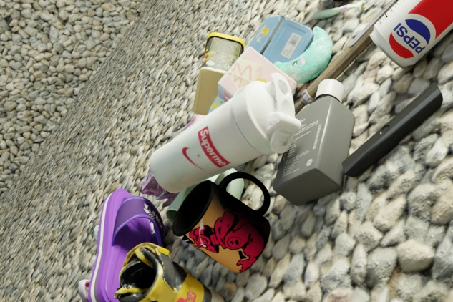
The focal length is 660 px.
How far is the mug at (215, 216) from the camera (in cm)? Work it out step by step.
Edge pixels: (187, 193), (266, 245)
Physical size across the line of sight ~ 12.2 cm
Size in pixels = sqrt((266 - 187)**2 + (245 - 193)**2) = 95 px
Depth = focal length * physical size / size in pixels = 660 * 12.2 / 95 = 84.8 cm
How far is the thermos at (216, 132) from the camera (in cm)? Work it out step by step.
Edge pixels: (149, 162), (294, 107)
Physical size across the line of sight ~ 20.7 cm
Size in pixels = sqrt((294 - 149)**2 + (162 - 107)**2) = 155 px
Depth = focal length * physical size / size in pixels = 660 * 20.7 / 155 = 88.1 cm
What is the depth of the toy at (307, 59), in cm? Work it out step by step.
Edge pixels: (289, 76), (330, 38)
Physical size across the line of sight ~ 8.9 cm
Size in pixels = sqrt((330 - 289)**2 + (76 - 38)**2) = 56 px
Depth = focal length * physical size / size in pixels = 660 * 8.9 / 56 = 104.9 cm
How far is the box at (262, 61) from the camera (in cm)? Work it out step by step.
Edge pixels: (282, 16), (211, 110)
Physical size across the line of sight ~ 19.8 cm
Size in pixels = sqrt((282 - 211)**2 + (110 - 16)**2) = 118 px
Depth = focal length * physical size / size in pixels = 660 * 19.8 / 118 = 110.7 cm
